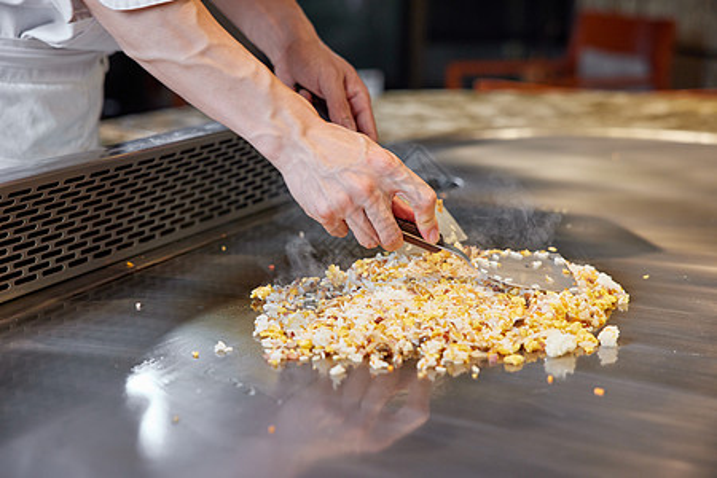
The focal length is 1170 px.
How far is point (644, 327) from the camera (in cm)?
97.1
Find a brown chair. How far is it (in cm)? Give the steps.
Pixel: (591, 56)
Opposite edges: (446, 77), (673, 45)
Size in pixels = √((673 − 446)² + (77 − 45)²) = 229 px
Real size ≈ 55.0 cm
Depth = focal length × real size ÷ size in pixels = 1170 × 55.0 ÷ 229 = 281.0 cm
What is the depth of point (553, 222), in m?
1.220
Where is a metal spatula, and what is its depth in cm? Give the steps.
Pixel: (502, 263)
Opposite edges: (402, 231), (575, 284)
Size in pixels = √((575 − 402)² + (284 − 231)²) = 181 px
Real size ≈ 16.3 cm
Depth = focal length × real size ÷ size in pixels = 1170 × 16.3 ÷ 181 = 105.4 cm
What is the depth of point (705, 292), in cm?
104.1
